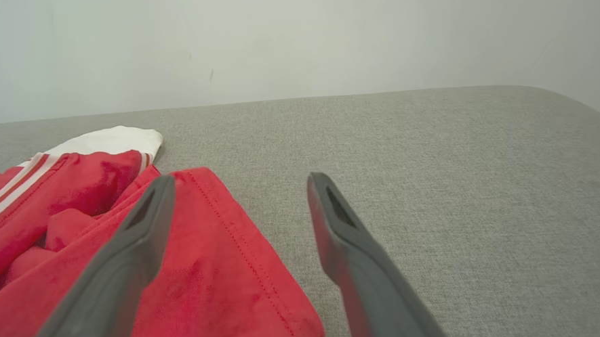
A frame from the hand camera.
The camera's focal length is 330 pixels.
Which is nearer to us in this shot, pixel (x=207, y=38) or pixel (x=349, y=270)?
pixel (x=349, y=270)

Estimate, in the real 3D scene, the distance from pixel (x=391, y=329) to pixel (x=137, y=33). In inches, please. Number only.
24.5

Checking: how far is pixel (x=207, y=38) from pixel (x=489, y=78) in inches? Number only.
19.2

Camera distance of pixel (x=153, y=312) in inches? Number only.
6.0

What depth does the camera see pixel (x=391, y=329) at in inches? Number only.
2.6

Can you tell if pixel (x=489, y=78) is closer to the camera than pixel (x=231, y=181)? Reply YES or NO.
NO

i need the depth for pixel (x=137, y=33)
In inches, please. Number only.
21.3

